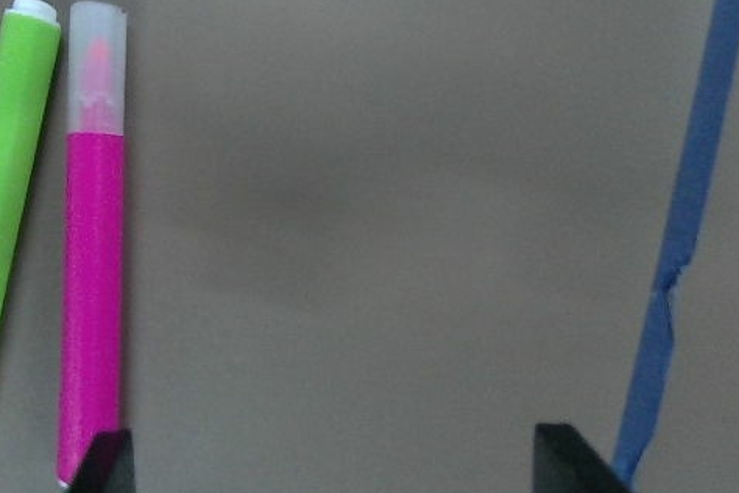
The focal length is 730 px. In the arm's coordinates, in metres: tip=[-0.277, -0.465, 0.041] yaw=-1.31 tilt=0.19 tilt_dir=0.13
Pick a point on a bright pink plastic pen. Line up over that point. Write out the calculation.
Bright pink plastic pen: at (97, 27)
Spot straight below the gripper: (314, 406)
Gap right in the picture ≈ -0.058 m
Gap up in the picture ≈ 0.107 m
Picture right, in the arm's axes = (cos(yaw), sin(yaw)) = (cos(-1.31), sin(-1.31)) = (0.258, -0.966)
Picture up, in the arm's axes = (-sin(yaw), cos(yaw)) = (0.966, 0.258)
Move = gap right × picture right + gap up × picture up = -0.058 × (0.258, -0.966) + 0.107 × (0.966, 0.258) = (0.088, 0.084) m
Goal = tip + move = (-0.277, -0.465) + (0.088, 0.084) = (-0.189, -0.381) m
Distance to move = √(0.088² + 0.084²) = 0.122 m
Lined up before moving (within 0.02 m)? 0.122 ≥ 0.02, so no
